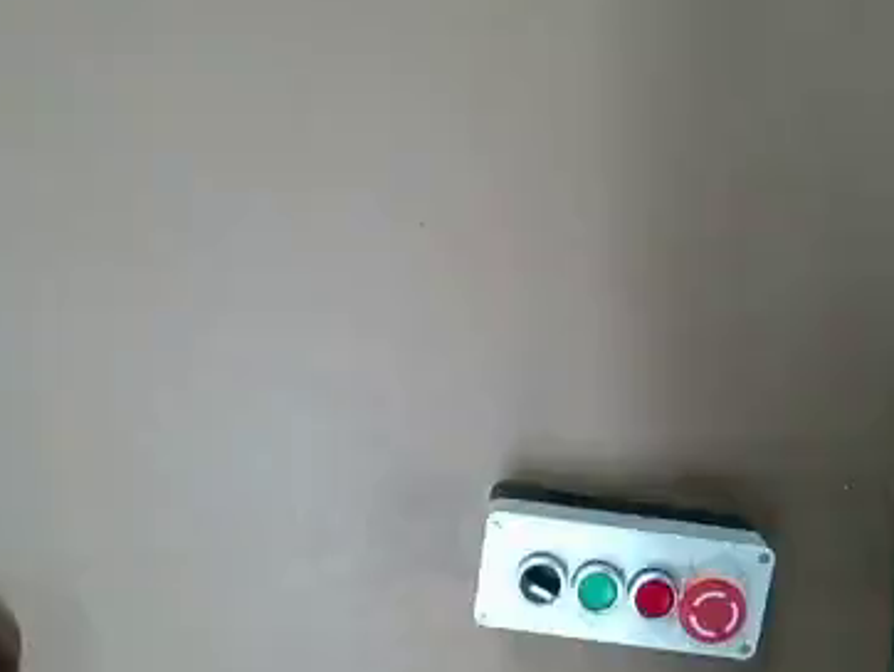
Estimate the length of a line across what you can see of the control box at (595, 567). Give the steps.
True span ≈ 16.9 cm
Endpoints: (481, 552), (768, 590)
Span in pixels = √((768 - 481)² + (590 - 552)²) = 290 px
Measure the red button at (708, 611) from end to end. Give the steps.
True span ≈ 3.8 cm
Endpoints: (680, 611), (747, 611)
Span in pixels = 747 - 680 = 67 px
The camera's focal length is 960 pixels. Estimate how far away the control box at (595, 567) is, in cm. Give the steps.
Depth = focal length × true span / span in pixels = 960 × 16.9 / 290 = 55.9 cm
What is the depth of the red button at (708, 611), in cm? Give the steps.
Depth = focal length × true span / span in pixels = 960 × 3.8 / 67 = 54.4 cm
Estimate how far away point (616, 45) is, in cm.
56.6
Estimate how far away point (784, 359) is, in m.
0.603
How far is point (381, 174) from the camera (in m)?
0.581
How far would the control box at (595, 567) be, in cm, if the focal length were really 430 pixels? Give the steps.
Depth = focal length × true span / span in pixels = 430 × 16.9 / 290 = 25.1 cm
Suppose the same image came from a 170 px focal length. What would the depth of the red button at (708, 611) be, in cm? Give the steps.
Depth = focal length × true span / span in pixels = 170 × 3.8 / 67 = 9.6 cm
